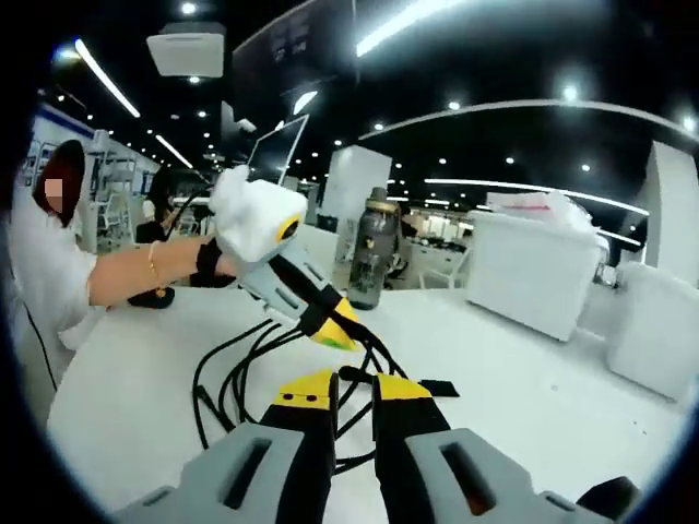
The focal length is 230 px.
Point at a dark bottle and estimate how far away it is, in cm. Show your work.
Location: (375, 246)
Edge pixels: (356, 245), (392, 252)
Size in the image = sqrt((392 - 356)^2 + (252 - 245)^2) = 37 px
Physical size: about 7.2 cm
Distance from the camera = focal length * physical size / size in the image = 230 * 7.2 / 37 = 44.8 cm
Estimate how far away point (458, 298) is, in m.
0.688
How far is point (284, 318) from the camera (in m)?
0.196
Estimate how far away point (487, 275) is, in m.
0.589
